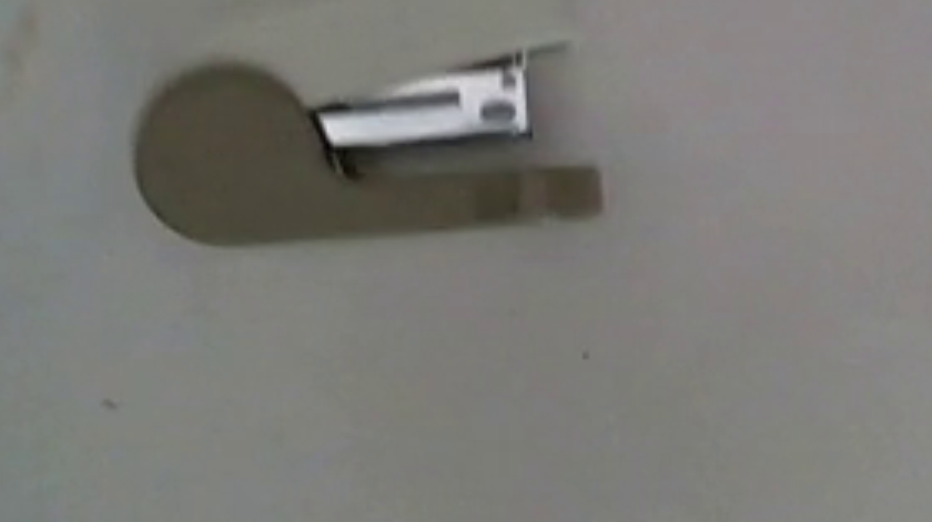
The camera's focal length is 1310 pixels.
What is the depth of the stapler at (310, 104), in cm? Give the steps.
True size ~ 5.6 cm
Edge pixels: (140, 120), (528, 85)
Size in the image = sqrt((528 - 140)**2 + (120 - 85)**2) = 390 px
Depth = focal length * true size / size in the image = 1310 * 5.6 / 390 = 18.8 cm
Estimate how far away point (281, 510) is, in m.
0.21
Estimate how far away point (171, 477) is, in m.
0.21
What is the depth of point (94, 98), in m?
0.21
